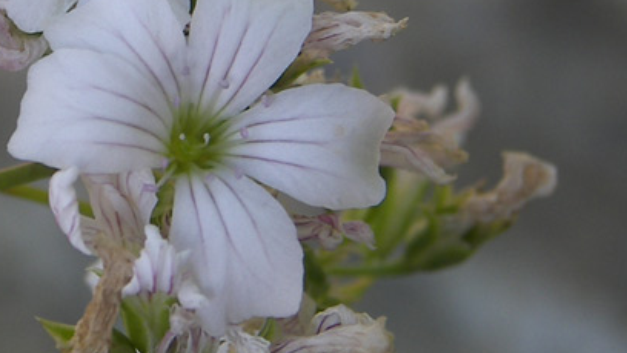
In three-dimensional space, how far apart are the gypsophila tenuifolia specimen at pixel (192, 117) and the white flower at pixel (208, 125)? Measure in m.
It's about 0.001m.
How far away does the white petal at pixel (237, 249) sit from the point where this was shot? Measure in m.
Somewhere near 0.097m.
How far back from the lens is the white flower at pixel (208, 125)? Measure in m.
It's roughly 0.104m from the lens.
How far is the gypsophila tenuifolia specimen at pixel (192, 117) from me, looking through this camera? Measure in m.
Its depth is about 0.104m.
What's the 3D distance the surface at (197, 45) to the white petal at pixel (237, 249)? Measure in m.
Close to 0.011m.
